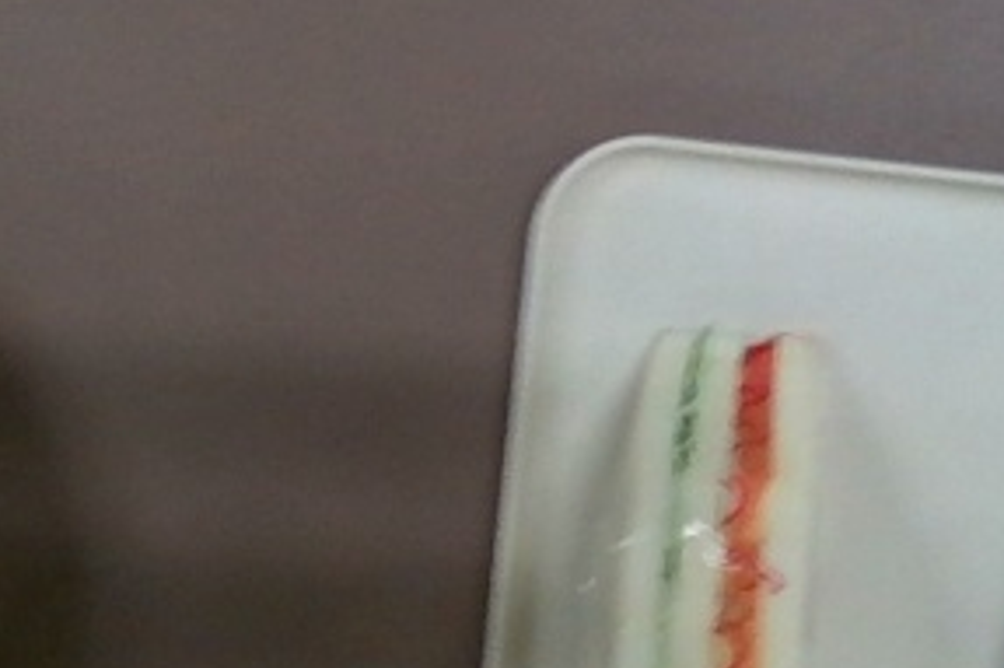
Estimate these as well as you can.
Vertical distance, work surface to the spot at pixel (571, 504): 0.0 cm
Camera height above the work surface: 42.3 cm
